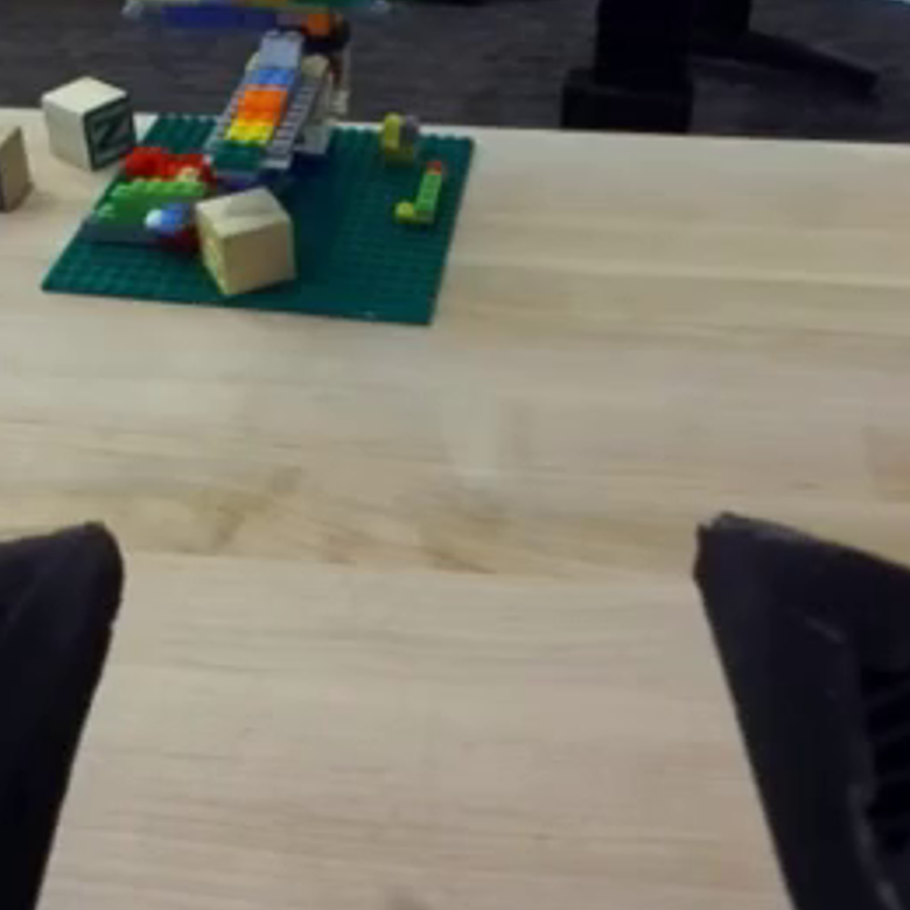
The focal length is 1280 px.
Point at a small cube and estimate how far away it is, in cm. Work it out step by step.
Location: (85, 110)
Edge pixels: (47, 134), (132, 113)
Size in pixels = sqrt((132 - 47)^2 + (134 - 113)^2) = 88 px
Real size: about 4.0 cm
Depth = focal length * real size / size in pixels = 1280 * 4.0 / 88 = 58.2 cm
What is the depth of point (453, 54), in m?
2.886
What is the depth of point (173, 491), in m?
0.430
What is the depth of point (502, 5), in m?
3.115
